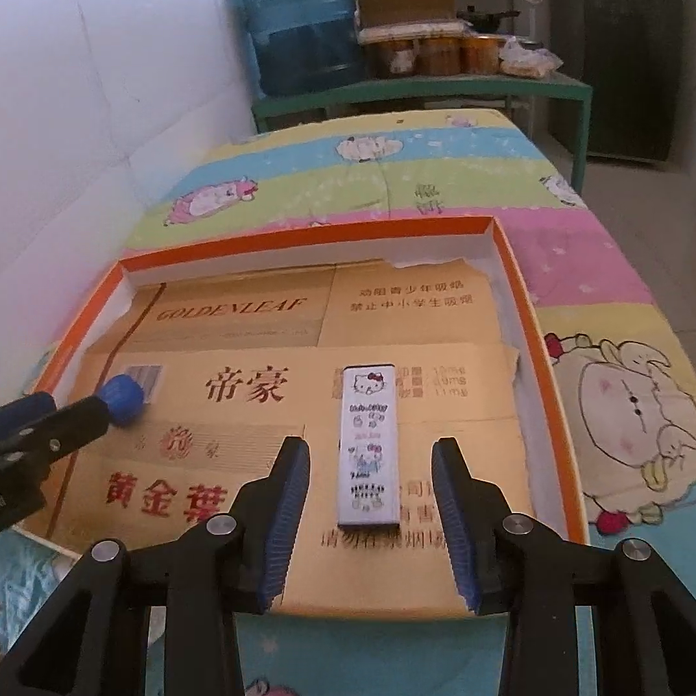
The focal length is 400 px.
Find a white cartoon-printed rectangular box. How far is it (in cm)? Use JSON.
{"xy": [368, 445], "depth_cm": 16.8}
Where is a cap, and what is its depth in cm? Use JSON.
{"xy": [123, 398], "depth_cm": 19.7}
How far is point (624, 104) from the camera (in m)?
1.39
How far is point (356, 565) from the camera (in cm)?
14.4
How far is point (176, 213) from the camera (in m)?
0.42
